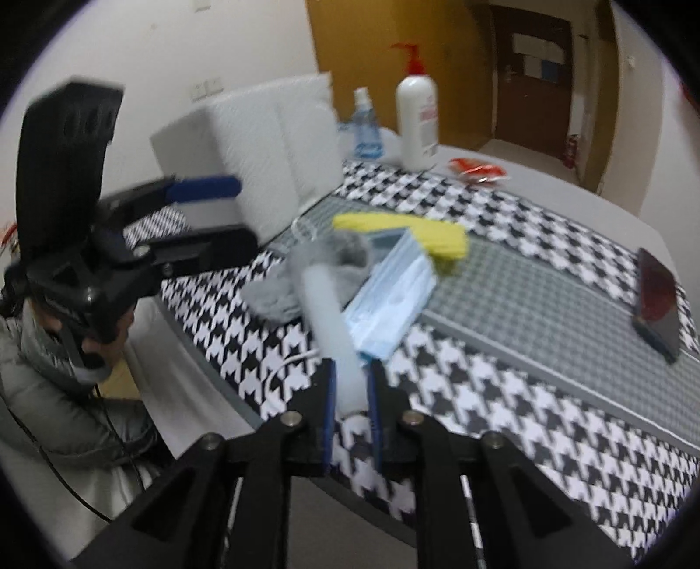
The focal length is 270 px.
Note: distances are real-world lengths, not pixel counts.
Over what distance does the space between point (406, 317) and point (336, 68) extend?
1.707m

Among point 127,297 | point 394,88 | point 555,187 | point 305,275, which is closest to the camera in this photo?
point 127,297

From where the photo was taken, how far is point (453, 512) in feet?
0.139

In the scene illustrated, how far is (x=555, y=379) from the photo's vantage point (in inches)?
5.32

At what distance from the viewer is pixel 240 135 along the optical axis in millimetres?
191

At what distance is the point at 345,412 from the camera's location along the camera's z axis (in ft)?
0.454

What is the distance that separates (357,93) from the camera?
0.338 meters

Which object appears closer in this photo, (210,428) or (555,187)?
(210,428)

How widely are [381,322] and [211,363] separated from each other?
132 mm

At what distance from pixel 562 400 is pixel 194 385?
0.260m

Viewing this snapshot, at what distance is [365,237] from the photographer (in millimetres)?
198

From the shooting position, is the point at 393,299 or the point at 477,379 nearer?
the point at 477,379

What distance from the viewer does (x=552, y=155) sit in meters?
2.392

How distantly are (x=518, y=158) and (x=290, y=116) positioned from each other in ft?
10.454

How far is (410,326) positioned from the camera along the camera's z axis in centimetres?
18.1

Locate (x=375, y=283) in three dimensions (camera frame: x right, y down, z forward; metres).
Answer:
(0.016, -0.009, 0.177)

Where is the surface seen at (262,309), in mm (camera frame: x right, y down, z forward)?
(-64, 9, 187)

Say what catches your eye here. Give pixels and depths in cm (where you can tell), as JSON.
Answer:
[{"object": "pale foam tube", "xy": [326, 307], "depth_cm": 16.9}, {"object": "yellow ribbed sponge", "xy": [438, 237], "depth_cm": 20.4}, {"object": "grey fuzzy cloth", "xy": [280, 293], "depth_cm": 19.7}, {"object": "grey jacket", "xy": [53, 394]}, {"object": "small spray bottle", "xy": [365, 127], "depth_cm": 38.3}]
